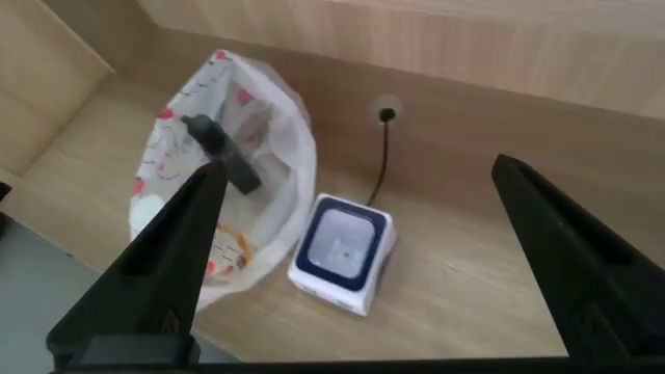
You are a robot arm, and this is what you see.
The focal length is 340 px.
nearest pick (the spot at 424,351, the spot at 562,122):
The spot at 424,351.
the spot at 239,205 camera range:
48.7 cm.
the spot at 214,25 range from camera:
65.3 cm.
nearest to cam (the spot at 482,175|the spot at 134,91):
The spot at 482,175.
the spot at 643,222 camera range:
38.2 cm.
